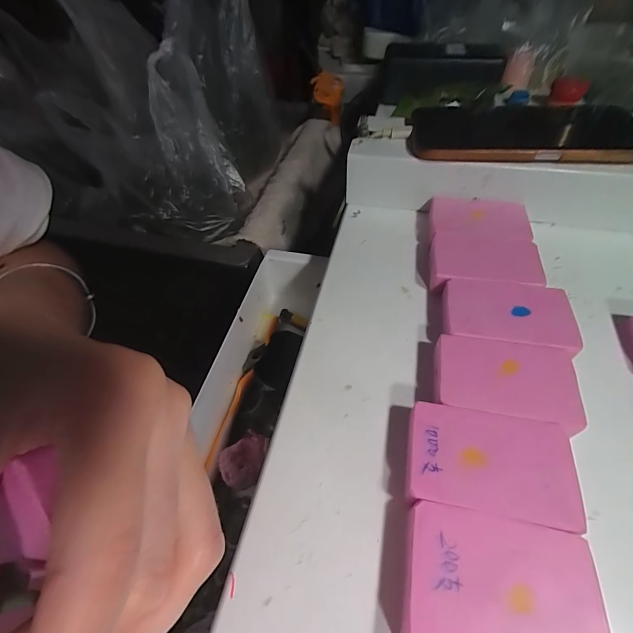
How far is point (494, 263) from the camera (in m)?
0.231
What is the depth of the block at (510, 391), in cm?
18.8
